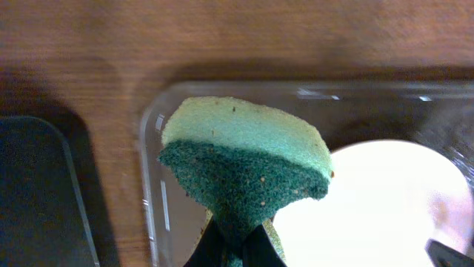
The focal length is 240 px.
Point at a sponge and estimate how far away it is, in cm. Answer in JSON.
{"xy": [244, 153], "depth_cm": 6.5}
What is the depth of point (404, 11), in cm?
19.6
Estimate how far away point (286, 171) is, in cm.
6.6
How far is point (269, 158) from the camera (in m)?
0.065
